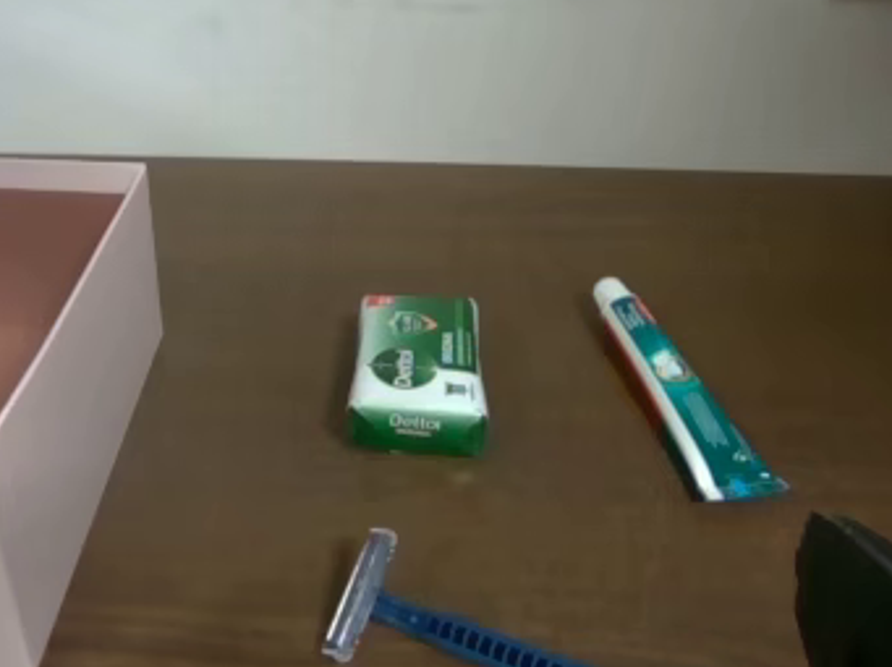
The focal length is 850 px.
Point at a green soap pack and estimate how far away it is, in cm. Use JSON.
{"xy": [419, 396], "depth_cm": 34.7}
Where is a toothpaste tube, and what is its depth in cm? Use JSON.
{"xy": [728, 474], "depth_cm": 33.5}
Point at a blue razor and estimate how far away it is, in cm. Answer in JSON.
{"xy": [490, 649], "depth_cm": 27.0}
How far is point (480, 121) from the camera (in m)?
0.61
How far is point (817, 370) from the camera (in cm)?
41.7
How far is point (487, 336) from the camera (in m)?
0.43
